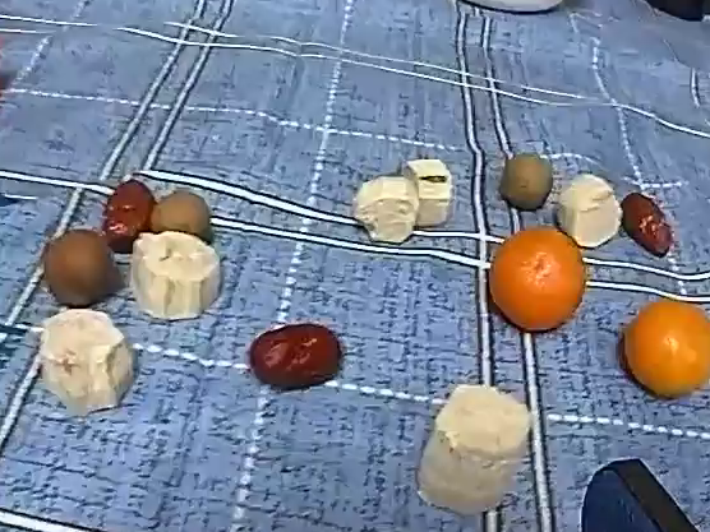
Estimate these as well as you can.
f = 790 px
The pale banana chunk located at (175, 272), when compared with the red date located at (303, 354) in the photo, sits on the left.
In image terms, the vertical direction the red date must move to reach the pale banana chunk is up.
